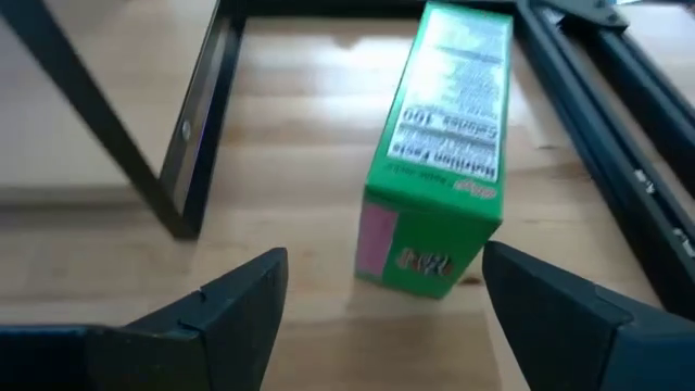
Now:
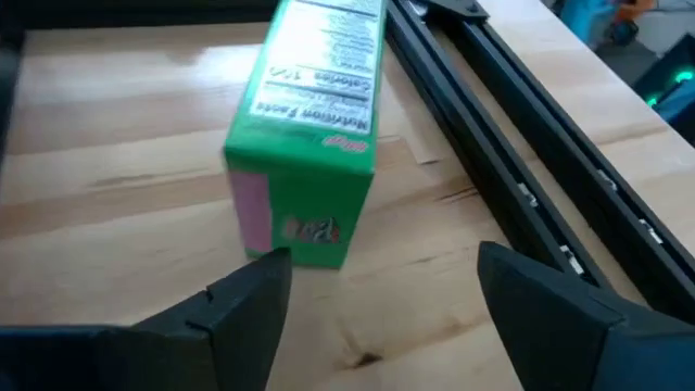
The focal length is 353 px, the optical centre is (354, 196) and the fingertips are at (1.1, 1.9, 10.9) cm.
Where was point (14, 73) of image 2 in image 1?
[236, 51]
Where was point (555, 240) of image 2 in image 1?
[669, 223]
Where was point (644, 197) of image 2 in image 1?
out of view
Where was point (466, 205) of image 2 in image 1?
[577, 187]
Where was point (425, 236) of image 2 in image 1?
[533, 204]
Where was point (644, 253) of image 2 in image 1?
out of view
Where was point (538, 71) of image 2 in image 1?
[679, 82]
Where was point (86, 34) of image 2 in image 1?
[281, 22]
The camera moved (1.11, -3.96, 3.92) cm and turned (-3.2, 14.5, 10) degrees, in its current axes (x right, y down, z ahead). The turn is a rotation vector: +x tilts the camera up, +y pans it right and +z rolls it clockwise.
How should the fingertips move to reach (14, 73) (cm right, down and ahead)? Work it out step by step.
Match in image 1: (236, 51)
Lens distortion: small
With the camera's turn undone = (236, 51) rotated by (3.2, -14.5, -10) degrees = (89, 40)
Parallax in x = 89 - 14 = 75 px
Pixels from centre = 89 - 354 = -265 px
Depth = (focal length * move right - pixels from centre * move ahead) / parallax = (353 * 1.11 - (-265) * 3.92) / 75 = (391.83 - (-1038.8)) / 75 = 1430.63 / 75 = 19.1 cm
Right of the camera ~ -18.6 cm
Down from the camera ~ -6.7 cm
Offset = (right, down, depth) - fingertips = (-18.6, -6.7, 19.1) - (1.1, 1.9, 10.9) = (-19.7, -8.6, 8.2) cm
Between the fingers? no
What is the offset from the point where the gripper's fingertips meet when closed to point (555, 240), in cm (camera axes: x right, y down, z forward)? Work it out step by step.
Match in image 1: (669, 223)
Lens distortion: small
With the camera's turn undone = (669, 223) rotated by (3.2, -14.5, -10) degrees = (535, 161)
Parallax in y = 161 - 240 = -79 px
Pixels from centre = 161 - 196 = -35 px
Depth = (focal length * move down - pixels from centre * move ahead) / parallax = (353 * (-3.96) - (-35) * 3.92) / (-79) = (-1397.88 - (-137.2)) / (-79) = -1260.68 / (-79) = 16.0 cm
Right of the camera = (x - centre x) * depth / focal length = (555 - 354) * 16.0 / 353 = 9.1 cm
Down from the camera = (y - centre y) * depth / focal length = (240 - 196) * 16.0 / 353 = 2.0 cm
Offset = (right, down, depth) - fingertips = (9.1, 2.0, 16.0) - (1.1, 1.9, 10.9) = (8.0, 0.1, 5.1) cm
Between the fingers? no
